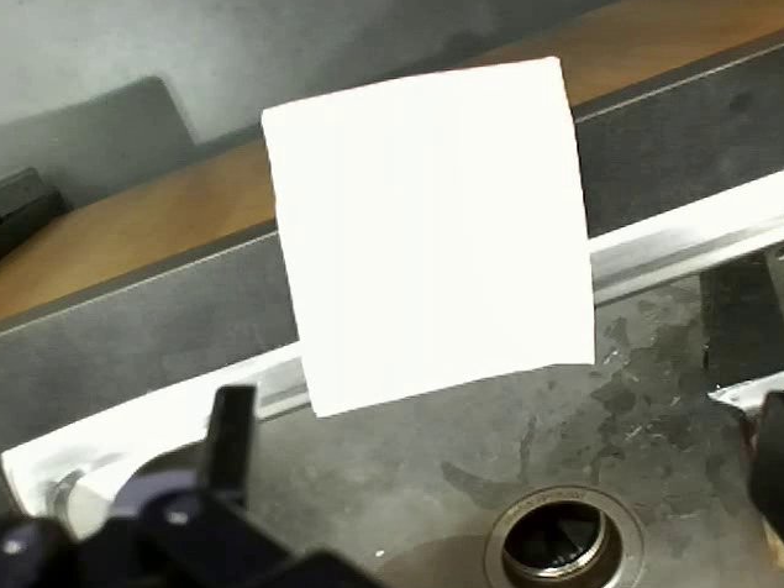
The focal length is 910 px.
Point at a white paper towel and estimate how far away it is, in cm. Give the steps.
Location: (424, 162)
Edge pixels: (407, 78), (463, 381)
Size in the image = sqrt((463 - 407)^2 + (381 - 78)^2) = 308 px
Physical size: about 15.0 cm
Depth = focal length * physical size / size in the image = 910 * 15.0 / 308 = 44.3 cm
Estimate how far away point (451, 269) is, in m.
0.434
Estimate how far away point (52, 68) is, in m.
1.194
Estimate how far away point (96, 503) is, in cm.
48.1
